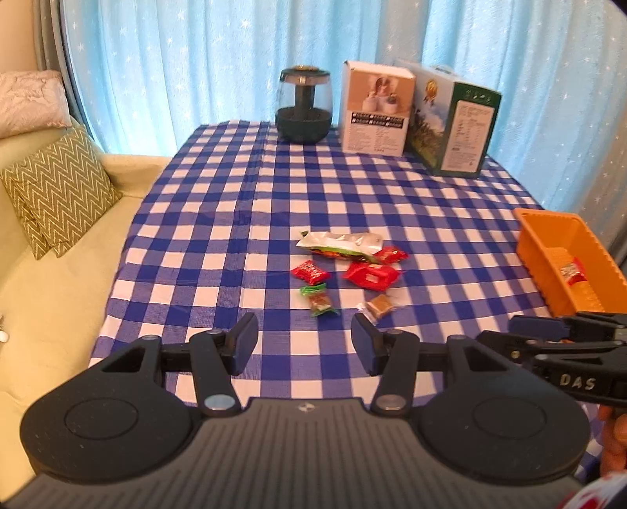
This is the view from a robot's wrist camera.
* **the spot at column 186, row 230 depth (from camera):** 391 mm
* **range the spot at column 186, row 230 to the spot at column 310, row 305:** 212 mm
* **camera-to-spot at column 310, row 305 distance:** 308 mm
